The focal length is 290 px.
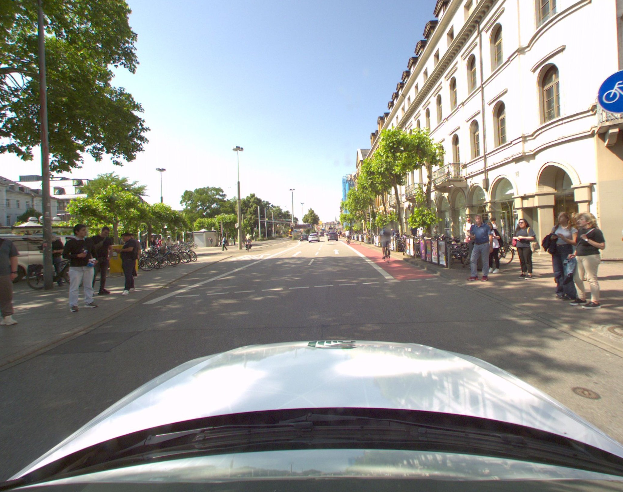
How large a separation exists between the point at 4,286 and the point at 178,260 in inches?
502

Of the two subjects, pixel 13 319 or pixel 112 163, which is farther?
pixel 112 163

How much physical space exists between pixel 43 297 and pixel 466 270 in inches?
483

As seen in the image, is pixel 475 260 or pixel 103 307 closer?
pixel 103 307

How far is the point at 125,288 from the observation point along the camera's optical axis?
8.25 meters

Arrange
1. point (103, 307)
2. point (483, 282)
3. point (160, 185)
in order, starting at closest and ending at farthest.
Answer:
point (103, 307), point (483, 282), point (160, 185)

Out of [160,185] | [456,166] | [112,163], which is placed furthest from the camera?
[160,185]

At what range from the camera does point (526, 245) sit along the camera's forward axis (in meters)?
7.69

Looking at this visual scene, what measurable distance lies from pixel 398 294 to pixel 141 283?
822 centimetres

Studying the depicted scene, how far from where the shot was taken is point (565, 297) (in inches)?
221

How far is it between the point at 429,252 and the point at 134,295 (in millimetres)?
10298

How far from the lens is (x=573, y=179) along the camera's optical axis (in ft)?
33.3

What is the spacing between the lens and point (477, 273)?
8.94 metres

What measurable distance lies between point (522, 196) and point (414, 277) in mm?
7853

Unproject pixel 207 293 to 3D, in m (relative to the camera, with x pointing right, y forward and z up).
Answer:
(-2.67, 7.82, -1.20)

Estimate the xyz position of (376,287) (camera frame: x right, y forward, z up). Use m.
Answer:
(1.76, 7.80, -1.08)

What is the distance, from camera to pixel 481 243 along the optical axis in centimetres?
799

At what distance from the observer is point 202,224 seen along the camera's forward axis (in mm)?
55508

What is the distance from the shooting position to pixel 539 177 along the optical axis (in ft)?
38.4

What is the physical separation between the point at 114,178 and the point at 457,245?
218 ft

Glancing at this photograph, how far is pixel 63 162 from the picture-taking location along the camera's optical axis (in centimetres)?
1403

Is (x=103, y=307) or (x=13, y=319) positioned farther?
(x=103, y=307)

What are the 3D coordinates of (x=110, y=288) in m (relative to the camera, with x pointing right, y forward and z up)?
(-6.05, 9.36, -1.25)
